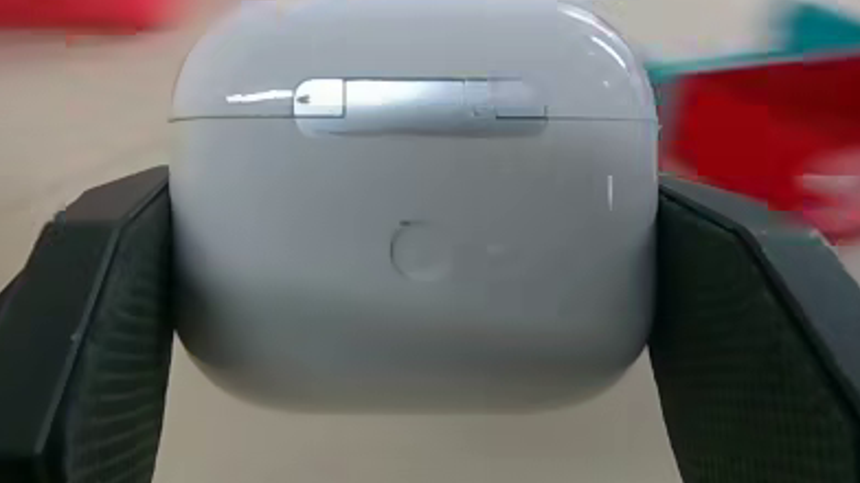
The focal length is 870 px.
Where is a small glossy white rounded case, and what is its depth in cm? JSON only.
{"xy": [417, 178], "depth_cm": 8.5}
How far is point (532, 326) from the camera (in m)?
0.085
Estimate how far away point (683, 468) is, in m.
0.086
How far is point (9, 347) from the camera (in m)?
0.064
